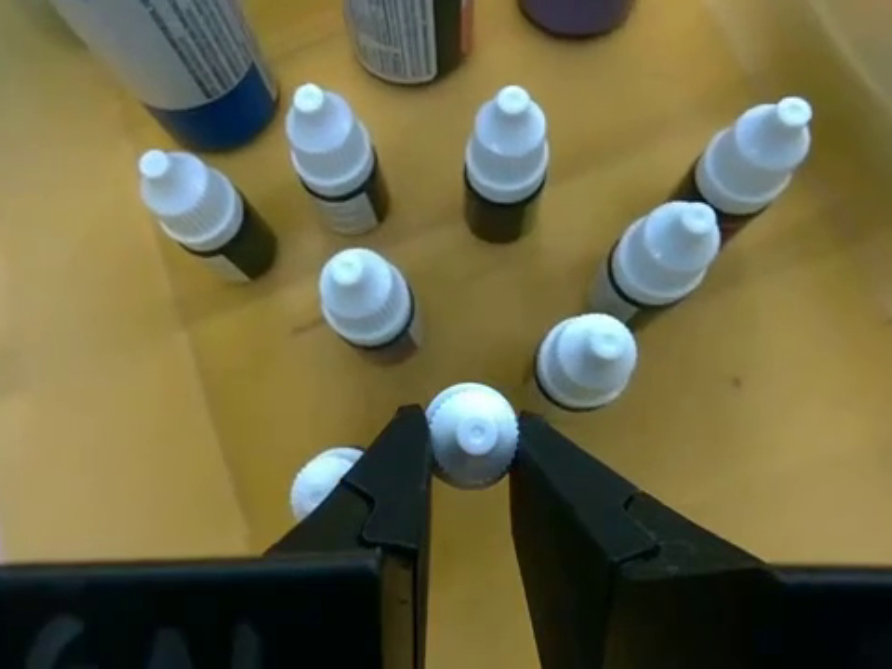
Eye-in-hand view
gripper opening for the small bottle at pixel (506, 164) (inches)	0.7
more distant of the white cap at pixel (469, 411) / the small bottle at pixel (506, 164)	small bottle
